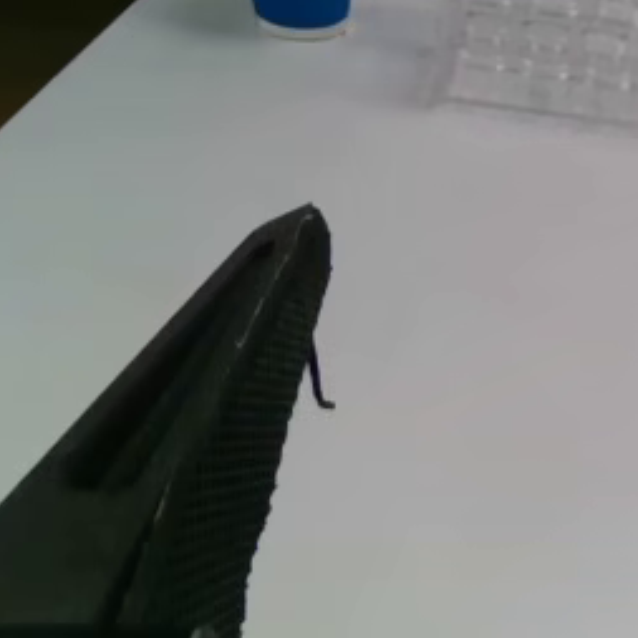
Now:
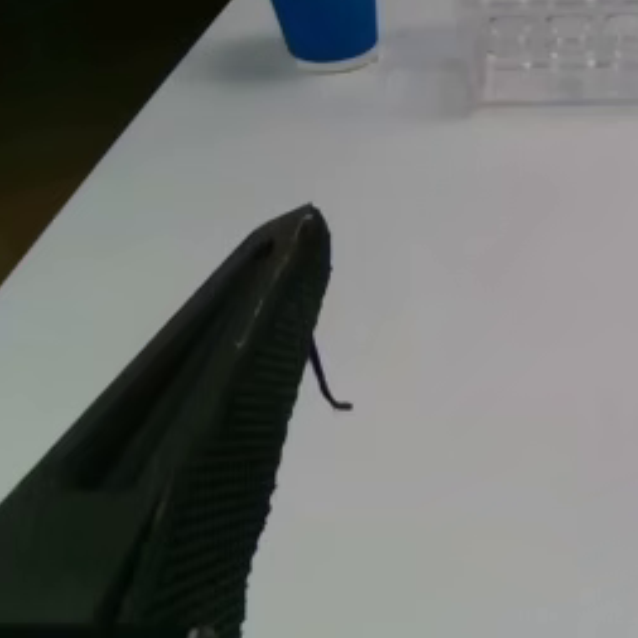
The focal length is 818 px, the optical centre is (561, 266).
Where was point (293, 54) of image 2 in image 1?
[259, 13]
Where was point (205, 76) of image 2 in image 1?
[161, 19]
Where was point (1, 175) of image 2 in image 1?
out of view
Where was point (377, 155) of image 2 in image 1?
[334, 133]
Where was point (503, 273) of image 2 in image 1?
[450, 274]
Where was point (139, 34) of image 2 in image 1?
out of view
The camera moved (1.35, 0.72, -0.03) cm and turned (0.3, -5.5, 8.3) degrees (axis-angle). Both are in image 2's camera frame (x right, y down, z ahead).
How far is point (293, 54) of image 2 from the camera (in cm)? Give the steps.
Same point in image 1: (259, 13)
Lens distortion: small
Corrected for the turn = (259, 13) rotated by (-0.3, 5.5, -8.3) degrees = (314, 65)
Shift in x = 314 - 293 = 21 px
Pixels from centre = 314 - 561 = -247 px
Depth = (focal length * move right - pixels from centre * move ahead) / shift = (818 * 1.35 - (-247) * (-0.03)) / 21 = (1104.3 - 7.41) / 21 = 1096.89 / 21 = 52.2 cm
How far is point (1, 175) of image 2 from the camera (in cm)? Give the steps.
Same point in image 1: out of view, so can't triangulate
Depth ~ 180.9 cm
